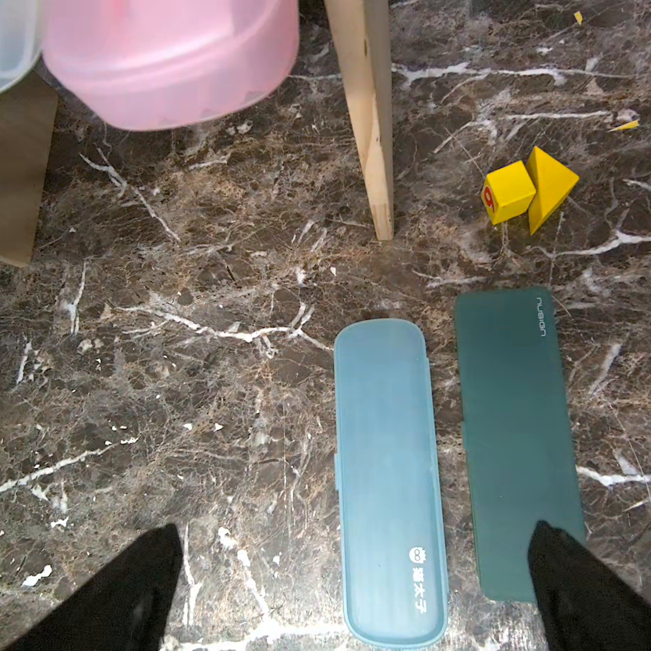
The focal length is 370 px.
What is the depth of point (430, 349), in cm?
30.2
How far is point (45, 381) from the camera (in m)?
0.357
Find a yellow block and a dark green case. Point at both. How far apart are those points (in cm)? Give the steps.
Yellow block: at (508, 191), depth: about 28.2 cm
Dark green case: at (519, 446), depth: about 25.4 cm
Offset across the image: about 17.6 cm
Depth offset = 28.2 - 25.4 = 2.8 cm
Distance = sqrt(offset across the image^2 + depth offset^2) = sqrt(17.6^2 + 2.8^2) = 17.8 cm
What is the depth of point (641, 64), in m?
0.313
